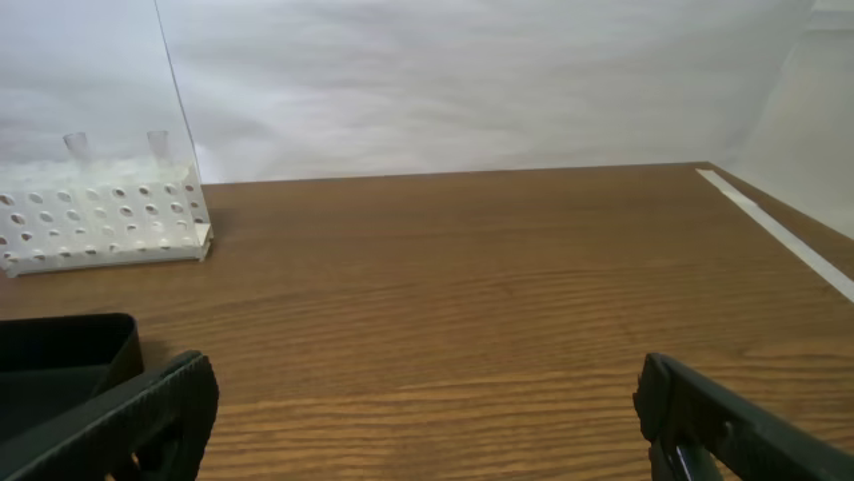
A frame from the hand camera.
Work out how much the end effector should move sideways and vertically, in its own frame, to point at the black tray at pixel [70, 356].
Left by 26.2 cm, down by 14.8 cm.
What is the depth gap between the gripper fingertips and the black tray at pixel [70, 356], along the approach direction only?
16.2 cm.
